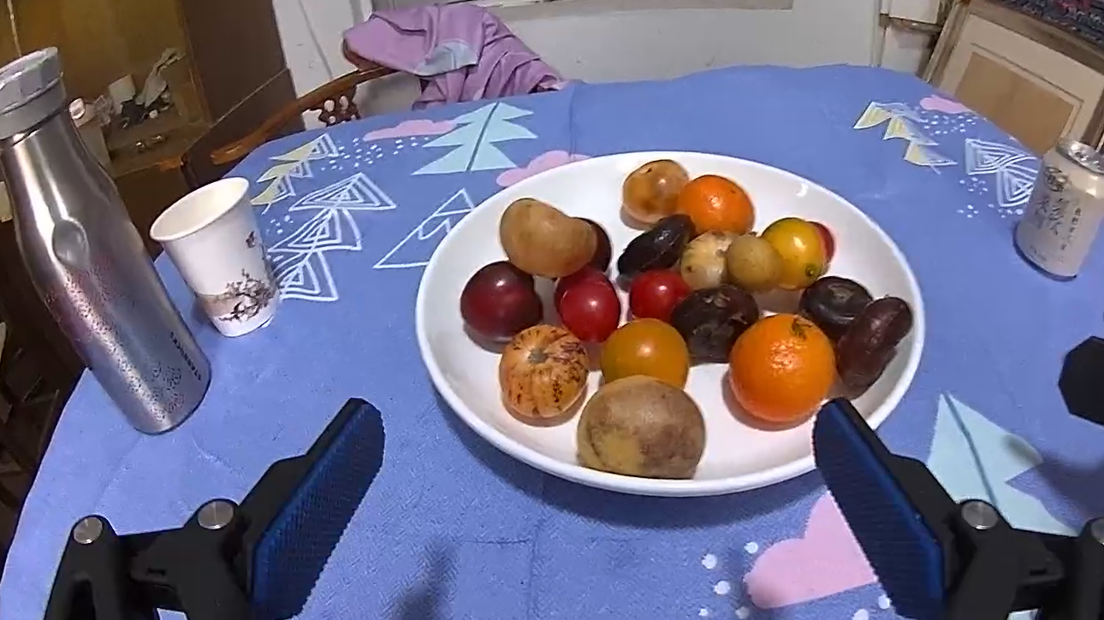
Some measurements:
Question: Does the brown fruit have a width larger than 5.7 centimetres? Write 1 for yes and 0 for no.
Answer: 0

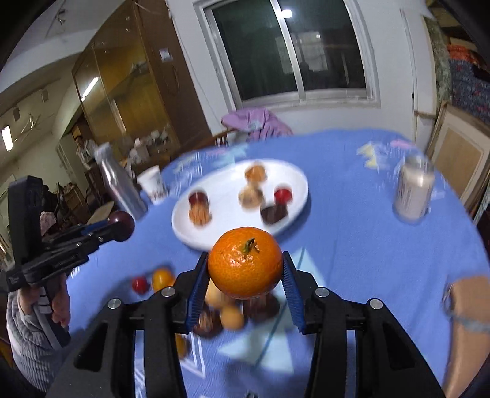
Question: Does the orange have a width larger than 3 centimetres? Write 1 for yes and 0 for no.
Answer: 1

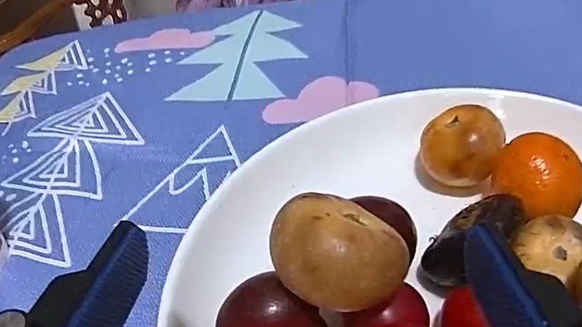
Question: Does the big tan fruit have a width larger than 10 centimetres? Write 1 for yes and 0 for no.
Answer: 0

